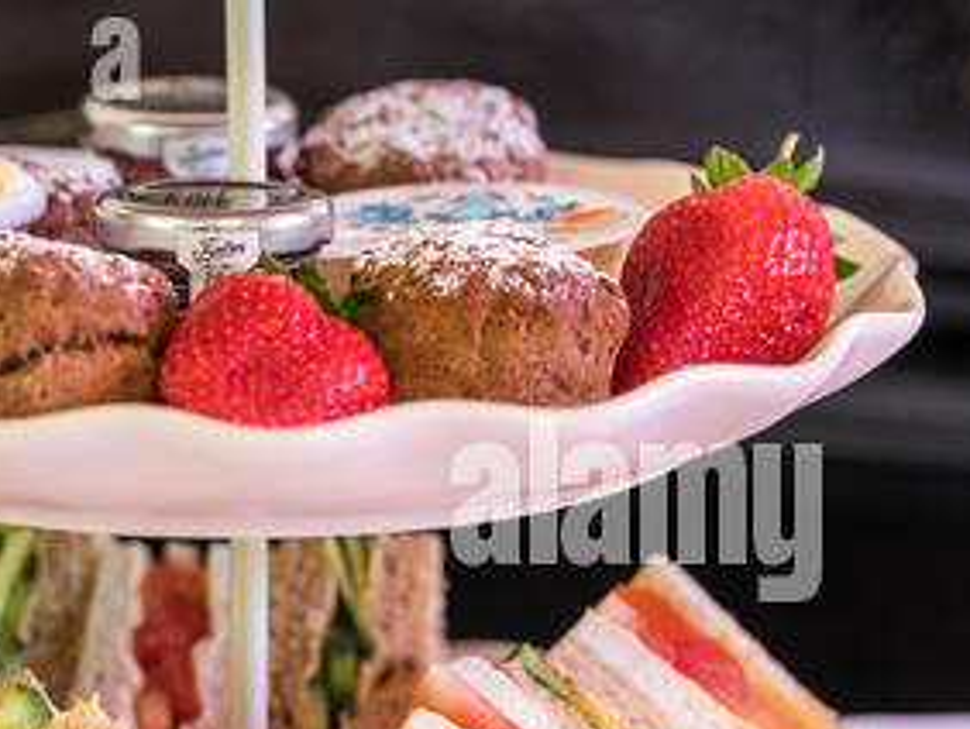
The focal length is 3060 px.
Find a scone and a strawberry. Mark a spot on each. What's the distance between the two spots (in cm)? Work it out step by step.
Scone: at (29, 328), depth ≈ 50.5 cm
Strawberry: at (730, 269), depth ≈ 56.5 cm
Difference across the image ≈ 11.9 cm
Depth difference = 56.5 - 50.5 = 6.0 cm
Distance = √(difference across the image² + depth difference²) = √(11.9² + 6.0²) = 13.3 cm
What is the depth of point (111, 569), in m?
0.678
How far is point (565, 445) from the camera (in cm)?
50.4
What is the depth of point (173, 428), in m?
0.481
